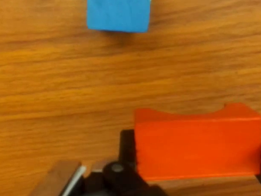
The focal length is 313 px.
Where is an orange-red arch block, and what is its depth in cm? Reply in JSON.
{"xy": [198, 145], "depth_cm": 14.5}
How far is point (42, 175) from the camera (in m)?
0.211
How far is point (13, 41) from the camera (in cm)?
18.8
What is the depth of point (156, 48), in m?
0.190
